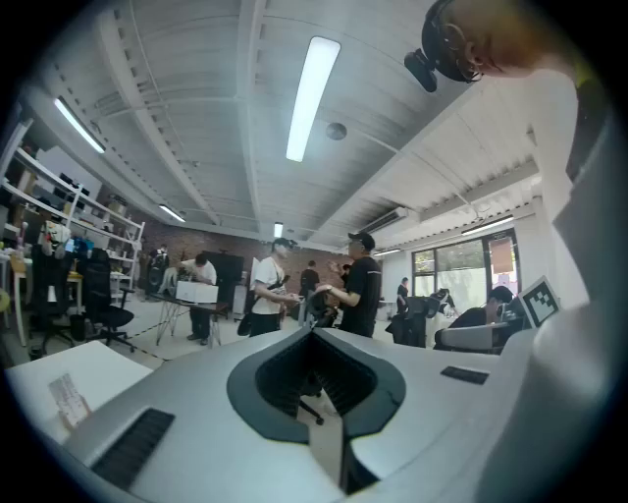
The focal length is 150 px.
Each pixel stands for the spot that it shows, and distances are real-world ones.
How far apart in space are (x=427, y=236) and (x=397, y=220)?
5.965 feet

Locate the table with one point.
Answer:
[103,362]

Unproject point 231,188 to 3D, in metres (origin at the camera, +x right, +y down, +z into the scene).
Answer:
(-1.719, -1.296, 2.721)

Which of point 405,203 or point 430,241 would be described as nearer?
point 405,203

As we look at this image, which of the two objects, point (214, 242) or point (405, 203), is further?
point (214, 242)

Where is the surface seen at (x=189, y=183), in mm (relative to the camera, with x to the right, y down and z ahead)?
(-2499, -1358, 2328)

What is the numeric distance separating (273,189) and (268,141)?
1116mm

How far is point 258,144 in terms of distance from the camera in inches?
66.04

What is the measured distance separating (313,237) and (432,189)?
3660mm

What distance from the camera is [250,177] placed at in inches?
81.52

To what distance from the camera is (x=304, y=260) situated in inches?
196.71

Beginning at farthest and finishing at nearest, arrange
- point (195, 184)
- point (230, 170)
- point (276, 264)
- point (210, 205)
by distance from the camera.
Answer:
point (210, 205) > point (195, 184) > point (230, 170) > point (276, 264)

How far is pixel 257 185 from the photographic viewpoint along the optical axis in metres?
2.59

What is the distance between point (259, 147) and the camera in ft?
5.69

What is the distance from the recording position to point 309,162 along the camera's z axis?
1.97 meters

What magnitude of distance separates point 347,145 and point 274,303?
6.432ft

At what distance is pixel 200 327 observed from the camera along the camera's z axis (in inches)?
73.33

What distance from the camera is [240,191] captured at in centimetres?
281.3
